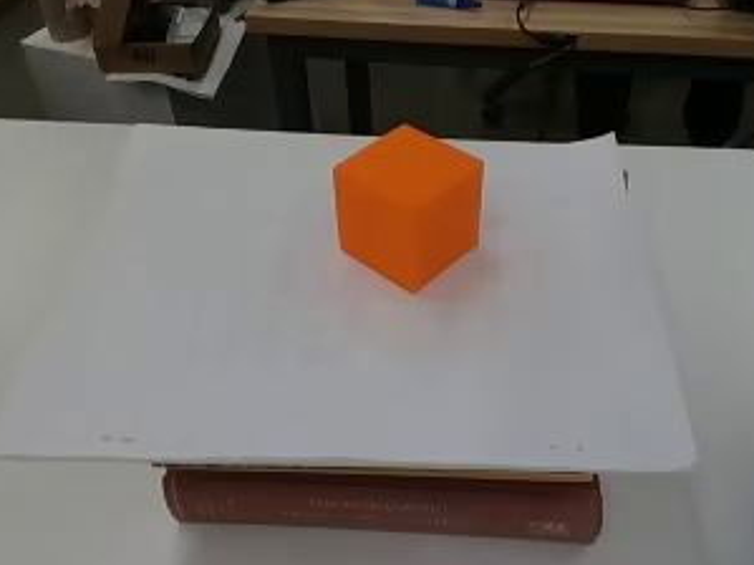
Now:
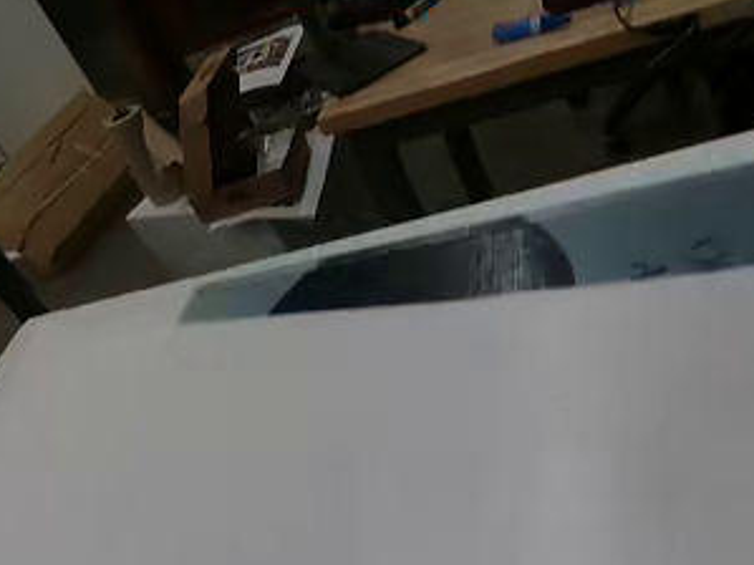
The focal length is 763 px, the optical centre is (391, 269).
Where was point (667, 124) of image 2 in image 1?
[534, 112]
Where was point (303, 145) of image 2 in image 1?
[216, 27]
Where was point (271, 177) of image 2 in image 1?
[179, 49]
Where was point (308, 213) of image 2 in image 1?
[207, 92]
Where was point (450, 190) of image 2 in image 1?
[339, 111]
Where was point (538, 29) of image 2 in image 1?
[454, 3]
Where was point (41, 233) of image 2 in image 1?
out of view
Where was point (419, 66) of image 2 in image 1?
out of view
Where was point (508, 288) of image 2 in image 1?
hidden
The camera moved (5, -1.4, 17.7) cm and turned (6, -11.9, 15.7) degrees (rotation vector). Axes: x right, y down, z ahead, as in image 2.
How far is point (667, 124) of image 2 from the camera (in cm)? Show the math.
In image 1: (534, 112)
Lens distortion: small
With the camera's turn undone = (534, 112) rotated by (-6, 11.9, -15.7) degrees = (661, 131)
Disparity in y = 131 - 124 = 7 px, too small to triangulate
Depth ≈ 218.0 cm
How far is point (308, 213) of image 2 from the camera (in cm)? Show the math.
In image 1: (207, 92)
Lens distortion: small
With the camera's turn undone = (207, 92) rotated by (-6, 11.9, -15.7) degrees = (341, 210)
Disparity in x = 341 - 308 = 33 px
Pixels from centre = 341 - 391 = -50 px
Depth = (focal length · move right - pixels from centre · move ahead) / disparity = (763 · 5 - (-50) · 17.7) / 33 = (3815 - (-885)) / 33 = 4700 / 33 = 142.4 cm
